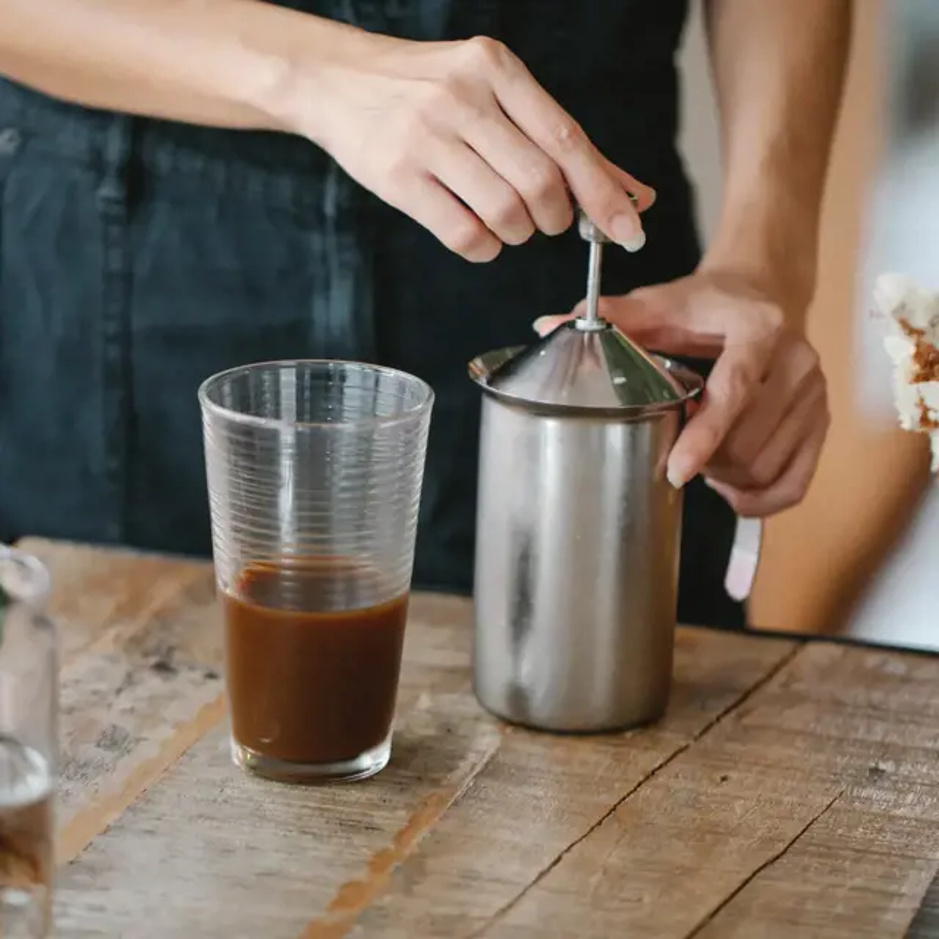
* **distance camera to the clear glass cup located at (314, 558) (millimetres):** 903
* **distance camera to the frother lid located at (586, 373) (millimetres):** 920
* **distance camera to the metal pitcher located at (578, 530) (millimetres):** 934
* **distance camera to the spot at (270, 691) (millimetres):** 915
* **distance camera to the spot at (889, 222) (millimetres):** 1352
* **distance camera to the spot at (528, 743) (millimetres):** 953
